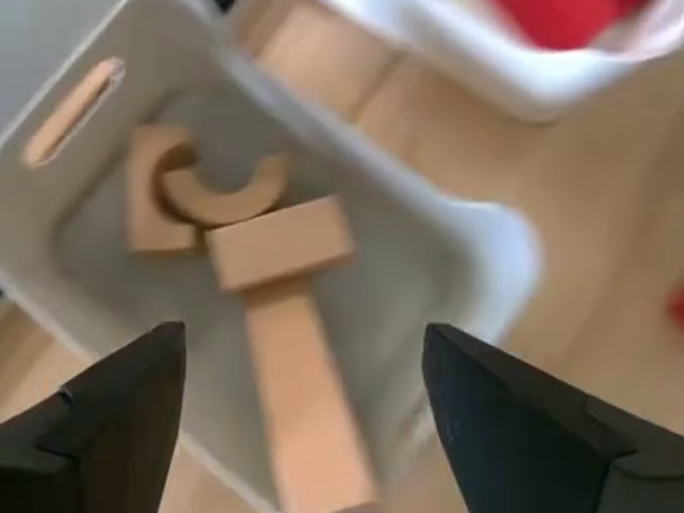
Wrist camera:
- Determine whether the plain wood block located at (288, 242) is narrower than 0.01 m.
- No.
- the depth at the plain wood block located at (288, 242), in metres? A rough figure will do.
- That's 0.26 m.
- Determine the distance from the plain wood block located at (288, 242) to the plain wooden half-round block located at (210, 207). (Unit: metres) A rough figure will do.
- Estimated: 0.04 m.
